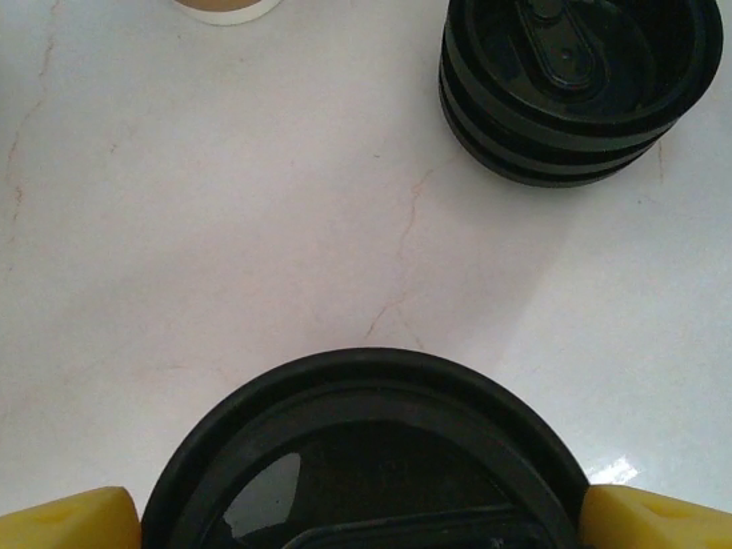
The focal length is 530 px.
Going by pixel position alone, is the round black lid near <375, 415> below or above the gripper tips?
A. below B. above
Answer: B
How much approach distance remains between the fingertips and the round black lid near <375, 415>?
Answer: 0.7 cm
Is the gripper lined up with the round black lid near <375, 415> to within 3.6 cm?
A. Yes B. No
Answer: A
